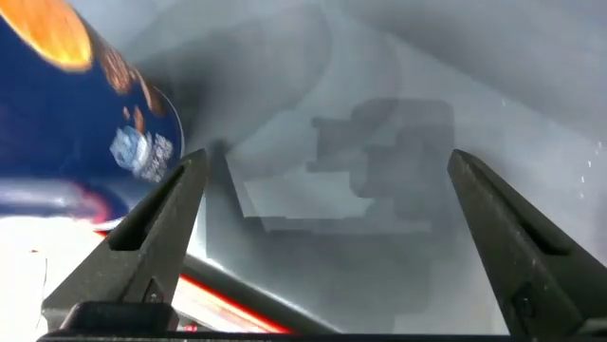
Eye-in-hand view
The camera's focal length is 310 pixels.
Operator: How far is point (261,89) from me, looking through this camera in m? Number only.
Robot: 0.147
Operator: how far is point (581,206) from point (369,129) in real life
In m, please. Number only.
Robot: 0.109
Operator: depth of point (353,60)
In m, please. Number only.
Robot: 0.155
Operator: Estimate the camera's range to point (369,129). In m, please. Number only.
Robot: 0.148
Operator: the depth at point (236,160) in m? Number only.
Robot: 0.139
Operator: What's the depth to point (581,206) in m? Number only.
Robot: 0.151
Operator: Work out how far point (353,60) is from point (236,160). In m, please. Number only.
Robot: 0.076
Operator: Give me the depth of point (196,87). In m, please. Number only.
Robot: 0.144
